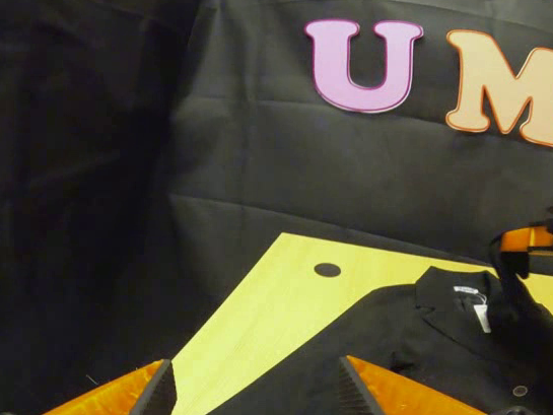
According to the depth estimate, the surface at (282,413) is 26.9cm from the camera.
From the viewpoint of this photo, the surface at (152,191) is 79.2cm away.
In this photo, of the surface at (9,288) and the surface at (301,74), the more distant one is the surface at (301,74).
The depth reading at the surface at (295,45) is 78.0cm.
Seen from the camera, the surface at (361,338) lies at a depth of 38.5cm.
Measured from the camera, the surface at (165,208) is 87.8cm away.
